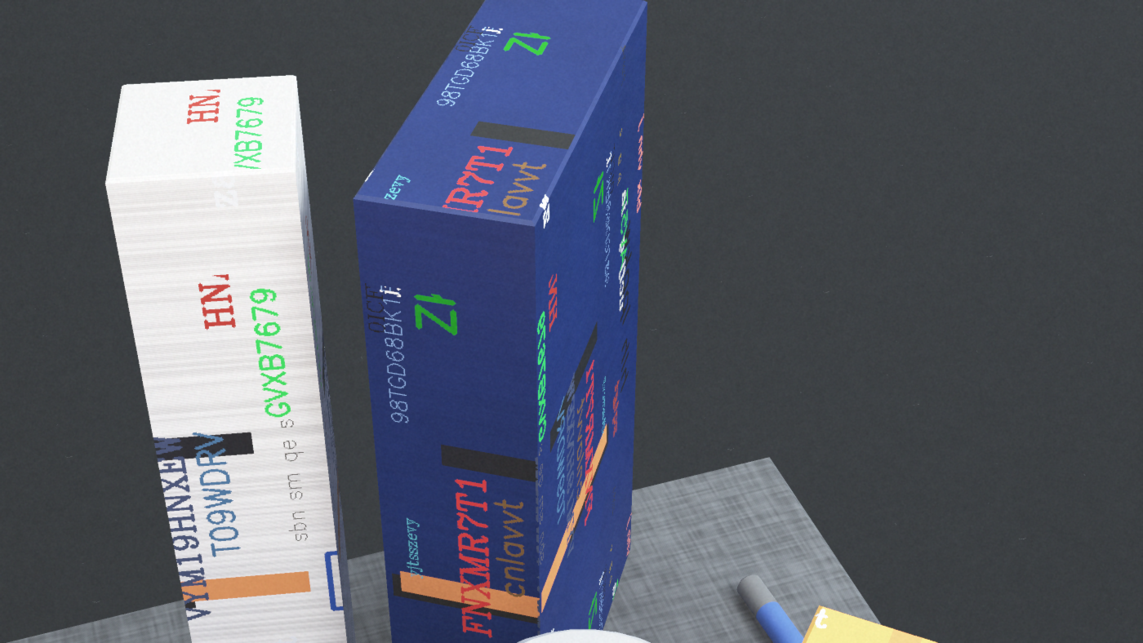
<question>Nearer to camera: point (47, 361), or point (726, 80)?</question>
<answer>Point (47, 361)</answer>
<question>Work out how far point (47, 361) is from point (175, 78). A rough figure will do.</question>
<answer>2 feet</answer>
<question>Could you check which is nearer to the camera, point (476, 192) or point (175, 78)?</question>
<answer>Point (476, 192)</answer>
<question>What distance separates point (1114, 361) from the camera? A rough figure will do.</question>
<answer>7 feet</answer>
